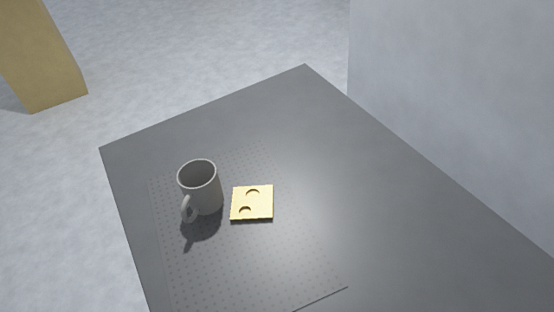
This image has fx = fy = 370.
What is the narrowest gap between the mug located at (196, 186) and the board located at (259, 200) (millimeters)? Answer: 17
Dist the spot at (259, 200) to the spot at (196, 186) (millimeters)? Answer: 132
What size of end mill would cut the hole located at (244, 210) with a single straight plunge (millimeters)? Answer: 24
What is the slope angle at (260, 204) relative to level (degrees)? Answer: 1
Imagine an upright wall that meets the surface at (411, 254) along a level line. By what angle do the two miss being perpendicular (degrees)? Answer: 0
